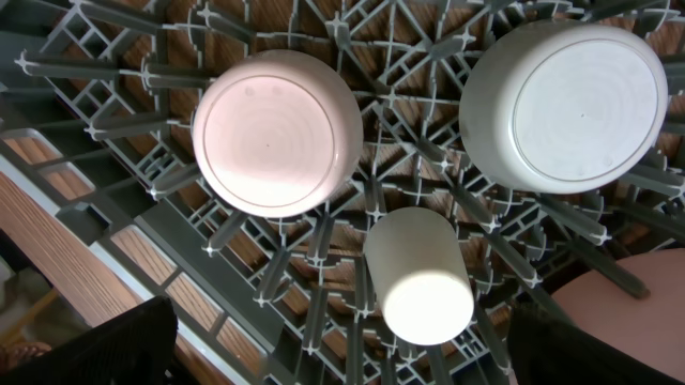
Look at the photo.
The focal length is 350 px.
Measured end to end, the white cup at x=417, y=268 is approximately 99 mm.
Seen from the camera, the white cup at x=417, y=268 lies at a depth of 210 mm.
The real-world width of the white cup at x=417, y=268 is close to 60 mm.
